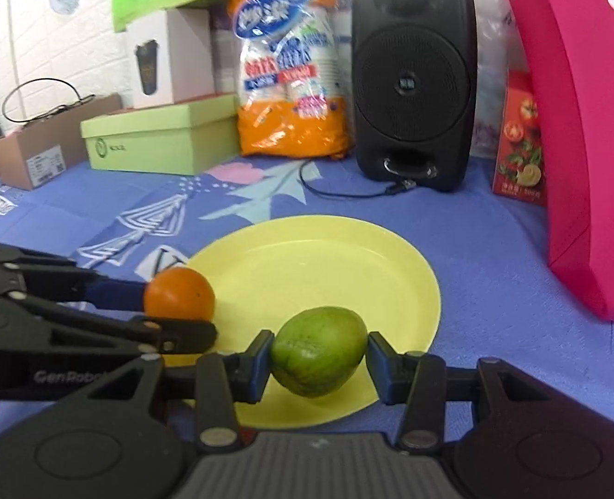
**Question:** camera distance: pixel (x=504, y=356) less than the worktop located at (x=499, y=259)?
**Answer:** Yes

**Question:** Please tell me the depth of pixel (x=77, y=157) as seen from the camera. No need to be exact. Write numbers in words.
**Answer:** Fifty-six centimetres

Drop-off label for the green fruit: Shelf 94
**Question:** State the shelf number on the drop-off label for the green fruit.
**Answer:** The label says shelf 94.

**Question:** What is the depth value of the green fruit located at (x=318, y=350)? No need to be exact. Write numbers in words.
**Answer:** Twelve centimetres

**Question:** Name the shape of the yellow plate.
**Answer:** Round

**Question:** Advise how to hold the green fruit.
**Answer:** Grip gently to avoid bruising it.

**Question:** From the camera's point of view, how much farther is pixel (x=231, y=18) than the speaker located at (x=414, y=74)? No need to be exact. Write numbers in words.
**Answer:** Sixteen centimetres

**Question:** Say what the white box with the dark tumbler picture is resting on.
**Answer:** The white box is resting on a light green box.

